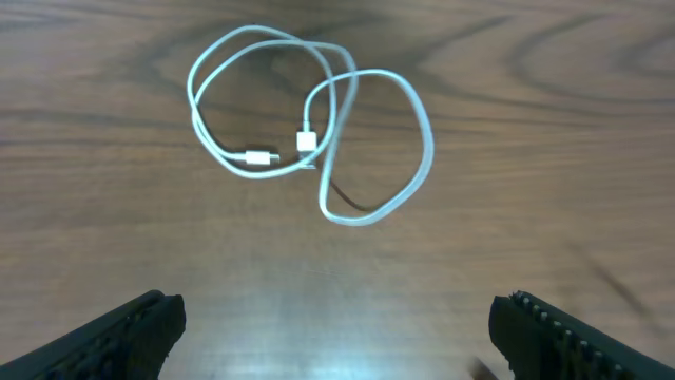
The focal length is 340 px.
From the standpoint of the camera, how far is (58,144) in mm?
231

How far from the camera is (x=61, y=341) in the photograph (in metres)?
0.065

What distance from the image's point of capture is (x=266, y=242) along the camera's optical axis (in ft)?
0.805

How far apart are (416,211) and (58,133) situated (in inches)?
10.15

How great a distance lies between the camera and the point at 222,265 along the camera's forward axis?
0.790 feet

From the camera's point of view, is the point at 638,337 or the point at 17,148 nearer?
the point at 17,148

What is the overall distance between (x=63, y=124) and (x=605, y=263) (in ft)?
1.388

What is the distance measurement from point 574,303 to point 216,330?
27.7 cm

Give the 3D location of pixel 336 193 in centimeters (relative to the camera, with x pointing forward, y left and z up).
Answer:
(25.3, 0.2, -0.2)

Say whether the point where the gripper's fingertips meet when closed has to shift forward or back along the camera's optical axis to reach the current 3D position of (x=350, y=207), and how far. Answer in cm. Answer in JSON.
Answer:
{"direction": "forward", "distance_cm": 15.8}

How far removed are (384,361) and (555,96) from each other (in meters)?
0.250

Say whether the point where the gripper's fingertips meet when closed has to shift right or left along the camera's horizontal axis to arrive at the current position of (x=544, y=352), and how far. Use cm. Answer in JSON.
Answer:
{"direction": "right", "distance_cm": 4.9}

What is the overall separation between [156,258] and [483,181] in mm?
247

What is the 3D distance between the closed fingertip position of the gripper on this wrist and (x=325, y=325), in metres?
0.166

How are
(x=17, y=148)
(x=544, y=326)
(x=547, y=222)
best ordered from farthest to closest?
(x=547, y=222)
(x=17, y=148)
(x=544, y=326)

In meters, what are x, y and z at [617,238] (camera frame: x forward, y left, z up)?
(0.280, -0.229, -0.039)

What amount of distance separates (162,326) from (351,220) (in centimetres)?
17.1

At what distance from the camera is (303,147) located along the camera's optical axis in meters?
0.251

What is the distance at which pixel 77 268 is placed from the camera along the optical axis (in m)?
0.229

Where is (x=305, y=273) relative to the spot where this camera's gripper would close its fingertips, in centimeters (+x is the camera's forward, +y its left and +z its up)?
(15.2, 2.4, -2.6)

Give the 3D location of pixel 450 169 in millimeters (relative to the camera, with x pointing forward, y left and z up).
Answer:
(264, -86, 17)

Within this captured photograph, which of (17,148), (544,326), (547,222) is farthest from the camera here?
(547,222)

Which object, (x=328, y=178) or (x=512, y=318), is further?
(x=328, y=178)

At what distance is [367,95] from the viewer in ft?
0.849

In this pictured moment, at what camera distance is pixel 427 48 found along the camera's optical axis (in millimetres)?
266

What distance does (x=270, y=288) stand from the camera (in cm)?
24.4

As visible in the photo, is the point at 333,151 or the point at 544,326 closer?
the point at 544,326
